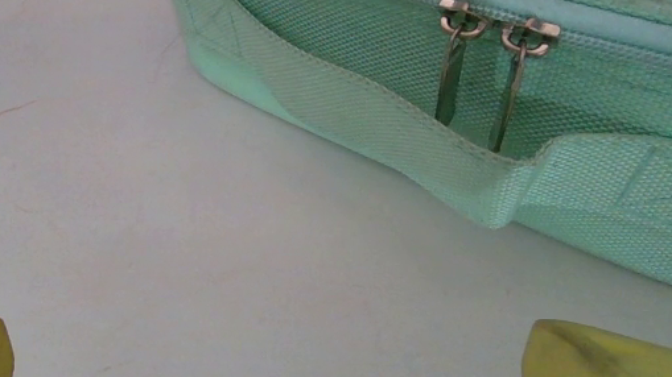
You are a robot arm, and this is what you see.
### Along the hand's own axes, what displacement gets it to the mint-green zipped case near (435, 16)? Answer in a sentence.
In the end effector's own frame, reaching the mint-green zipped case near (435, 16) takes a move of 4.2 cm right, 4.6 cm up and 6.4 cm forward.

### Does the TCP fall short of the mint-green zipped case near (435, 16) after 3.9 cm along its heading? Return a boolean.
true

